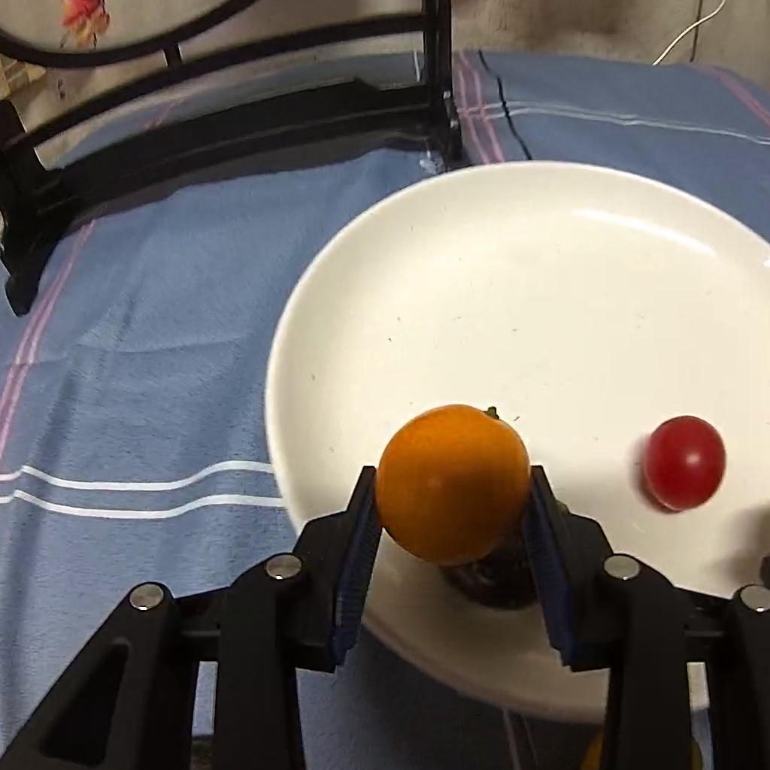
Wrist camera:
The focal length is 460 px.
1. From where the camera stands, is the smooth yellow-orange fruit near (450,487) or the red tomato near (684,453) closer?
The smooth yellow-orange fruit.
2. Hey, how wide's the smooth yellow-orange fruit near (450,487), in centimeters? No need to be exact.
About 4 cm.
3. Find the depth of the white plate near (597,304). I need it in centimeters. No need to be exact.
About 21 cm.
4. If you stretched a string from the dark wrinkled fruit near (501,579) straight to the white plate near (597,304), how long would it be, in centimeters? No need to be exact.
About 14 cm.
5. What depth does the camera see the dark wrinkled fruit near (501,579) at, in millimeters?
About 118 mm.
